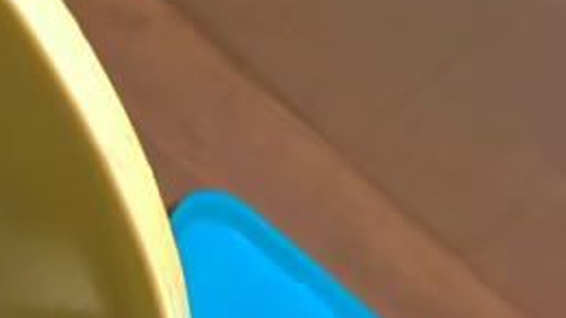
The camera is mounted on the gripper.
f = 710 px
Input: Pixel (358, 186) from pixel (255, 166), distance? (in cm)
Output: ~11.9 cm
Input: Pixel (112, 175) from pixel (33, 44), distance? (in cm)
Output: ~2.0 cm
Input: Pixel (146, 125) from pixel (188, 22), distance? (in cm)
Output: ~15.4 cm
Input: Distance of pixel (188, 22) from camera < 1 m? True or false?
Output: True
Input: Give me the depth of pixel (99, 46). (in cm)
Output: 54.8 cm or so.
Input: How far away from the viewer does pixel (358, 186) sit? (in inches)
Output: Maybe 26.1 in.
